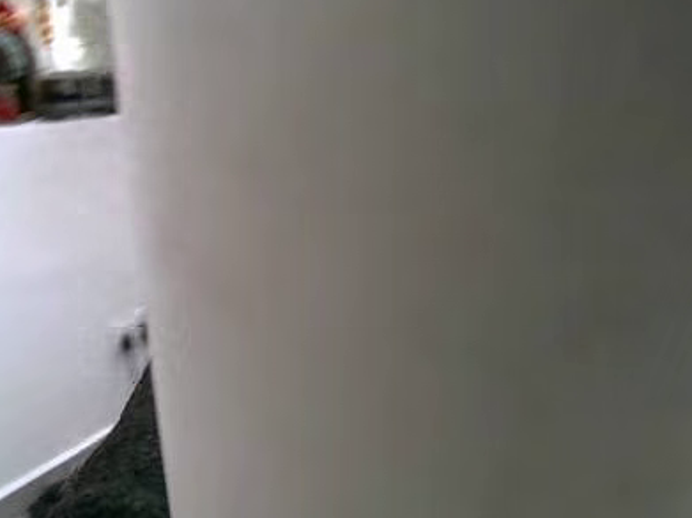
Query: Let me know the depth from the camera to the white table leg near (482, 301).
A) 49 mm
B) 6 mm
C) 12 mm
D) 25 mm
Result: A)
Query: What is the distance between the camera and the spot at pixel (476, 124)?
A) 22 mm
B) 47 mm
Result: B)
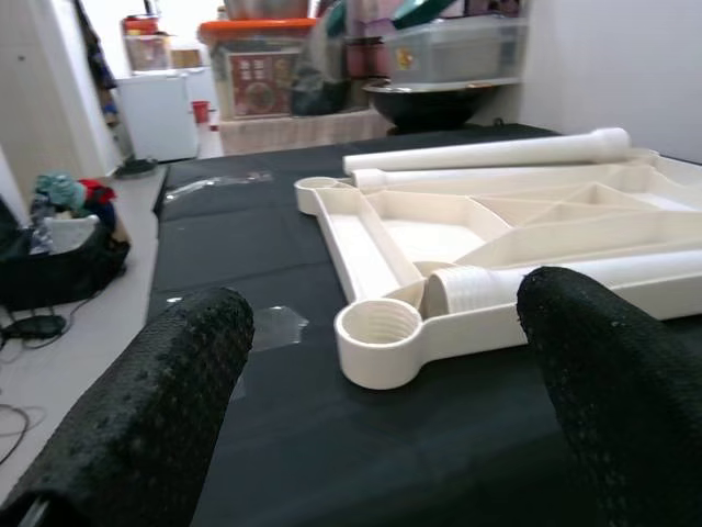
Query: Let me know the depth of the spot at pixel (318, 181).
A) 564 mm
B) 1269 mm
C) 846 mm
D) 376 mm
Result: A)
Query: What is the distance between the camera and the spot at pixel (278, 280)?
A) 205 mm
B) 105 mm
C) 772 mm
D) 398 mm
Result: D)
